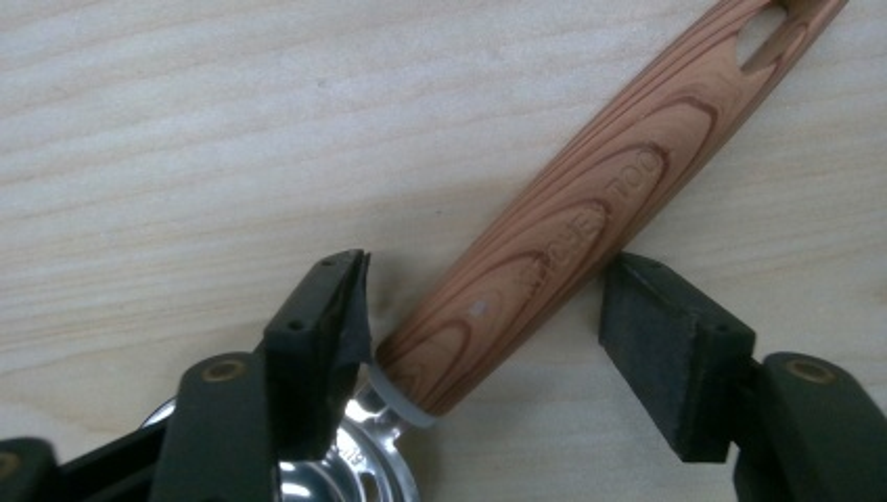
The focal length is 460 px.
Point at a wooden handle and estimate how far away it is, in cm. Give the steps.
Location: (637, 153)
Edges: (570, 143), (648, 221)
Apparent span = sqrt((648 - 570)**2 + (221 - 143)**2) = 110 px
Real span ~ 2.4 cm
Depth = focal length * real span / apparent span = 460 * 2.4 / 110 = 10.0 cm
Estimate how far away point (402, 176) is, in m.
0.11
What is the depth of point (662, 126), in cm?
9.7
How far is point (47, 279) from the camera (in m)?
0.12
